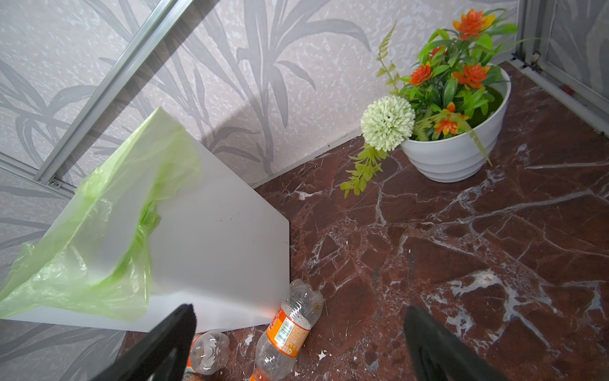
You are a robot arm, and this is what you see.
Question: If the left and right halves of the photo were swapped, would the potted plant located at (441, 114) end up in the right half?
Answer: no

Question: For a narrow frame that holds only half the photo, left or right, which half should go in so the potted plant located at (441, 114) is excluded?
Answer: left

